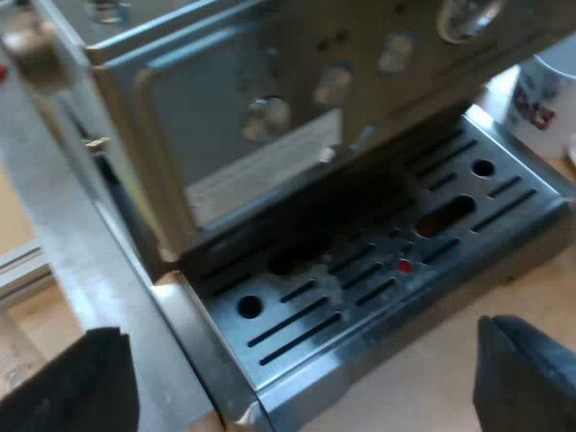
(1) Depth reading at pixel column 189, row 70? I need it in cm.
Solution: 17.6 cm.
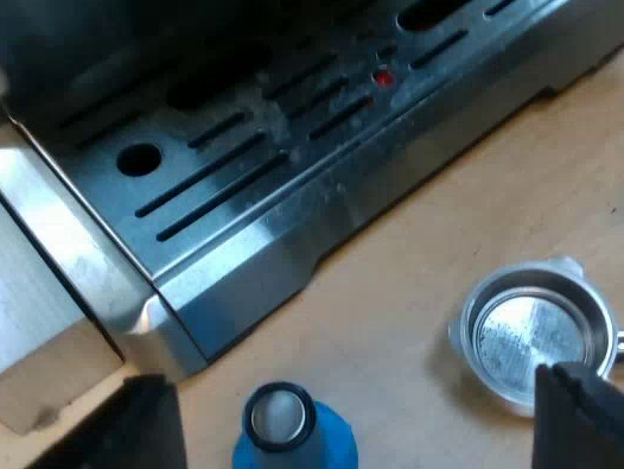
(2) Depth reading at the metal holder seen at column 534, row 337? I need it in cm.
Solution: 29.6 cm.
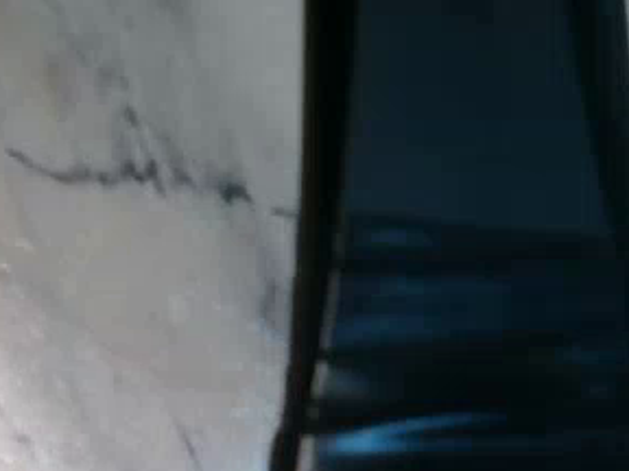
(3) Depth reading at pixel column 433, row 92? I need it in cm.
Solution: 8.4 cm.
